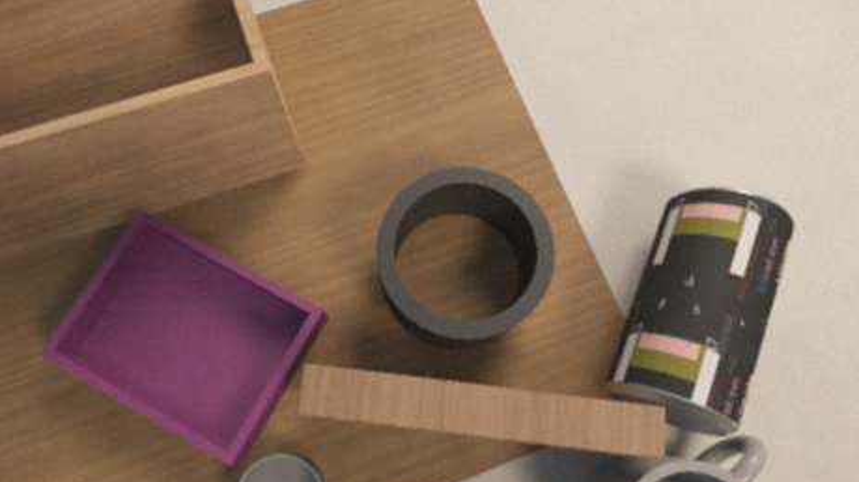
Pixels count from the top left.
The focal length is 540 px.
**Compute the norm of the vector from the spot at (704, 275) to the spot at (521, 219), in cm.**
9.5

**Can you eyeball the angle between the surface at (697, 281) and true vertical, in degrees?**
59

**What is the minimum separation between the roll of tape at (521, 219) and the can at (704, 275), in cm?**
4.9

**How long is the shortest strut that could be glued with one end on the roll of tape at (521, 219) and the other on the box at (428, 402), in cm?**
2.3

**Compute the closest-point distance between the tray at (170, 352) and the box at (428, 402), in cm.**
1.5

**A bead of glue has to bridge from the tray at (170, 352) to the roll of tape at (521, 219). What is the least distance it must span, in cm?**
3.5

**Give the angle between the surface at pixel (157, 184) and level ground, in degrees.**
90

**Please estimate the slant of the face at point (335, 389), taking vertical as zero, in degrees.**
90

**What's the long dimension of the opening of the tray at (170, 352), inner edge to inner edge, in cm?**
10.9

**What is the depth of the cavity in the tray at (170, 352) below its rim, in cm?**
2.0

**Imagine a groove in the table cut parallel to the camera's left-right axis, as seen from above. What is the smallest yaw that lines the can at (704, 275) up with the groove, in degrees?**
67

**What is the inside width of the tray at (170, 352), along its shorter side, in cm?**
8.3

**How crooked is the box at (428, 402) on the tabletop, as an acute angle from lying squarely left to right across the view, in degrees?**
6

